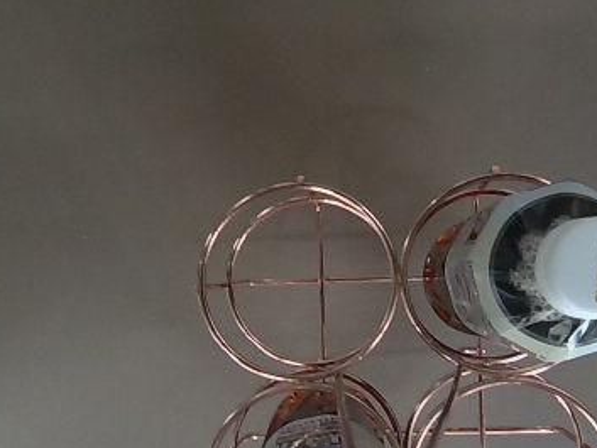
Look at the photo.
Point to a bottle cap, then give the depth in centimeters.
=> <592, 261>, 24.2 cm
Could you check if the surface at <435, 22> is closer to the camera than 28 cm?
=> no
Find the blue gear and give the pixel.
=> no blue gear in this image
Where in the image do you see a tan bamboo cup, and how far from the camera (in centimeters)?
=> tan bamboo cup not visible
